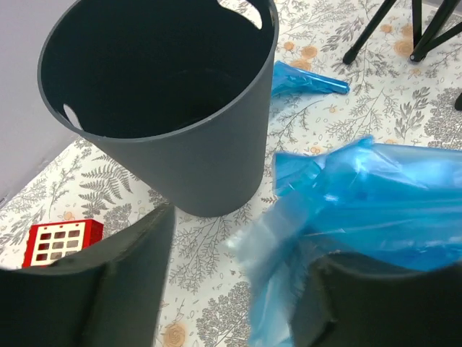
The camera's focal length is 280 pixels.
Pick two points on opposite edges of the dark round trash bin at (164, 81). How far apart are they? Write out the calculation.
Real size: about 16.9 cm
Edge pixels: (48, 108), (268, 108)
Size in the image = 268 - 48 = 220 px
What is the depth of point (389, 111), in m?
0.43
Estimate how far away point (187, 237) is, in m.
0.40
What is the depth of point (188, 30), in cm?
31.2
